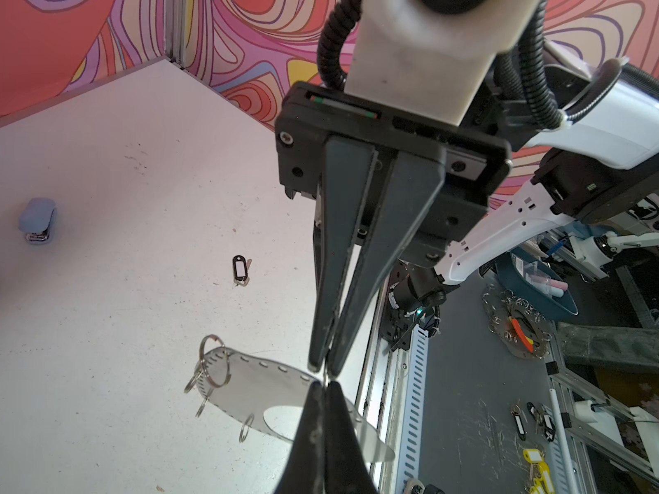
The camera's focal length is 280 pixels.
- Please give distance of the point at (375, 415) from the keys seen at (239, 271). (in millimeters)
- 326 millimeters
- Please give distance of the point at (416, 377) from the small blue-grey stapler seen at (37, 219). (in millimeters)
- 648 millimeters
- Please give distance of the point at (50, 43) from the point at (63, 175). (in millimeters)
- 232 millimeters
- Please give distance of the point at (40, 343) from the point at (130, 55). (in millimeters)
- 605 millimeters
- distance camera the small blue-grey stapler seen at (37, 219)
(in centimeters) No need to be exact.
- 36 centimeters
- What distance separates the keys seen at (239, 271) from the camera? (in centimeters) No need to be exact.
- 49 centimeters
